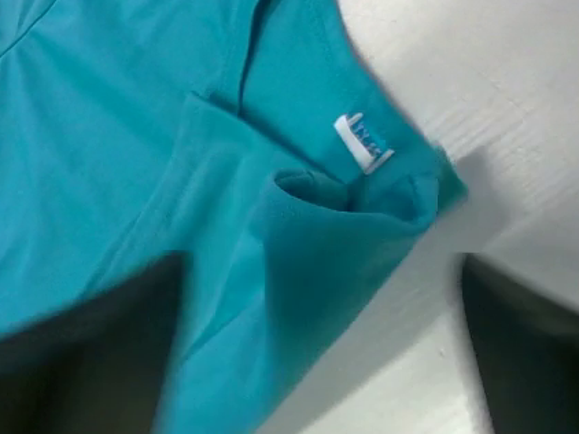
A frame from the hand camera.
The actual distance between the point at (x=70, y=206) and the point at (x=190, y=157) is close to 10 cm.
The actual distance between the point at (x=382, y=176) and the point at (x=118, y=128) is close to 16 cm.
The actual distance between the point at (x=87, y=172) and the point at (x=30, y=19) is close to 11 cm.
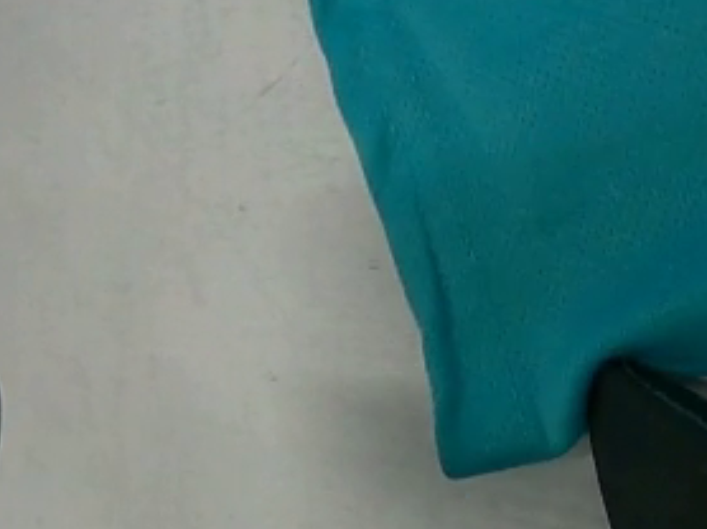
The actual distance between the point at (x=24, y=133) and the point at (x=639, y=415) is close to 19 cm.
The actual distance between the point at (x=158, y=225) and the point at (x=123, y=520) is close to 7 cm.
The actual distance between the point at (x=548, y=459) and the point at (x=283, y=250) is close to 7 cm.
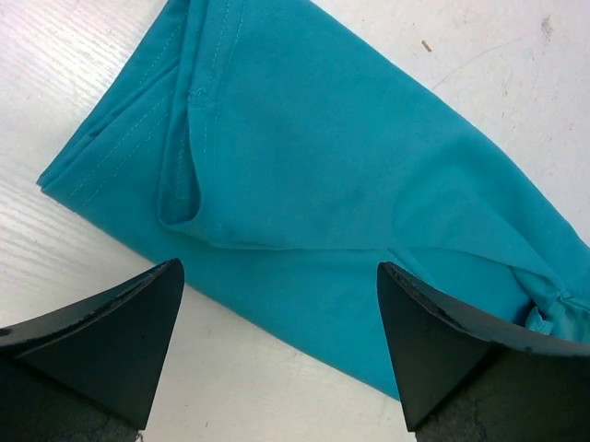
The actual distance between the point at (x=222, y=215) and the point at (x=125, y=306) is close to 11 cm.
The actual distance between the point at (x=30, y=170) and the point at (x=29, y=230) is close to 3 cm.
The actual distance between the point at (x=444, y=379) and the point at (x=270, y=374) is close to 19 cm.
